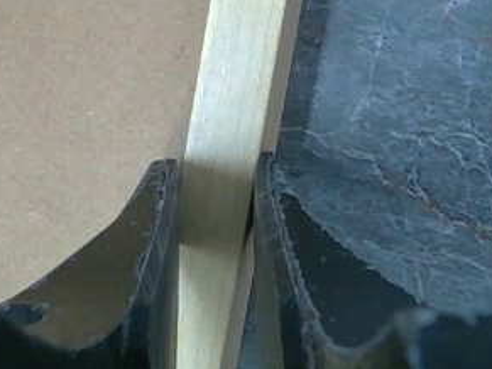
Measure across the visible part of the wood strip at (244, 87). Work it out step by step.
True size ≈ 1.7 cm
Opposite edges: (198, 80), (283, 94)
Size in the image = sqrt((283 - 198)^2 + (94 - 80)^2) = 86 px
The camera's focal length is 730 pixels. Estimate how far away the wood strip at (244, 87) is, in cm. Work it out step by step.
Distance = focal length * true size / size in the image = 730 * 1.7 / 86 = 14.4 cm
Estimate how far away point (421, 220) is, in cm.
14.8
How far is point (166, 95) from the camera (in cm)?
15.7
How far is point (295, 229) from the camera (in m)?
0.10
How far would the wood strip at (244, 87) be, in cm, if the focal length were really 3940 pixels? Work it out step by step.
Distance = focal length * true size / size in the image = 3940 * 1.7 / 86 = 77.9 cm
